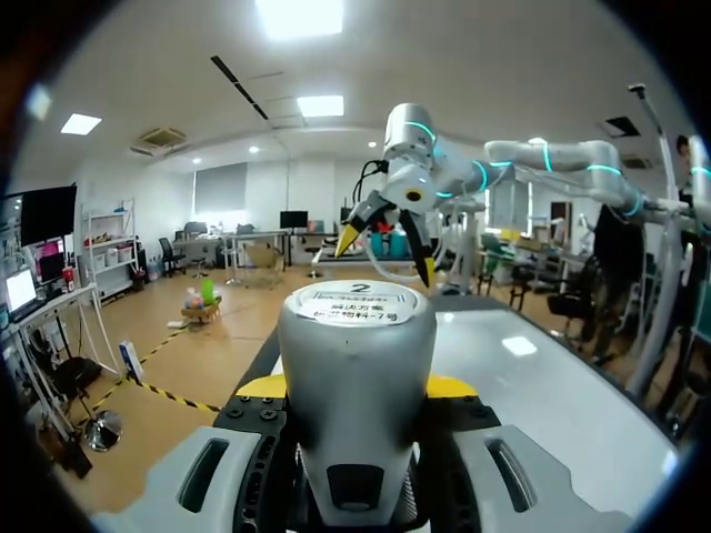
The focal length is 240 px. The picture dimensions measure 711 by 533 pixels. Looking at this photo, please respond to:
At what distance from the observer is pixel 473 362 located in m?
0.369

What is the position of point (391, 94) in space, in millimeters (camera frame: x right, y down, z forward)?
(381, -2278, 2318)

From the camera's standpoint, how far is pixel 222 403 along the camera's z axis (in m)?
1.091

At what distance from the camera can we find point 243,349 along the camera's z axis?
173.2 centimetres

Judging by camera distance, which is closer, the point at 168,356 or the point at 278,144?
the point at 168,356

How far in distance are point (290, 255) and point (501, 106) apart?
15.267 ft

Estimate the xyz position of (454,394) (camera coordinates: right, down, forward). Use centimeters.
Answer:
(3.8, 4.9, 8.1)

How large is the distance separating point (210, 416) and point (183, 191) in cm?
540.1

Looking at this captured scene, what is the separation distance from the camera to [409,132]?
36.1cm

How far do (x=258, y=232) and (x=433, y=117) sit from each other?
3.895 m

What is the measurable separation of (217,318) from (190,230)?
3.403 metres

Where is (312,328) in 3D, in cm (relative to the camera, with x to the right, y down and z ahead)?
(-1.4, 1.5, 6.3)

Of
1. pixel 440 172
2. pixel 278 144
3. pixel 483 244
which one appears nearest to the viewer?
pixel 440 172

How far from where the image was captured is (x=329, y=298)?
3.08 inches

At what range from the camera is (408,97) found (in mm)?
2326

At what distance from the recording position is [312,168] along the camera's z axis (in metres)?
4.658

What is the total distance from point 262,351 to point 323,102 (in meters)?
3.183

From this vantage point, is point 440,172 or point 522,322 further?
point 522,322

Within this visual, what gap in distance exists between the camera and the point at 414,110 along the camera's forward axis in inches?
15.44

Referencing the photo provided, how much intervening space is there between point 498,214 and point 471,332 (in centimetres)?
475.3

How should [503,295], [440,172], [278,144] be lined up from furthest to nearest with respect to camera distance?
[278,144] → [503,295] → [440,172]

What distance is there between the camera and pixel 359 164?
4.732 meters

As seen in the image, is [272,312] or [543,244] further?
[543,244]
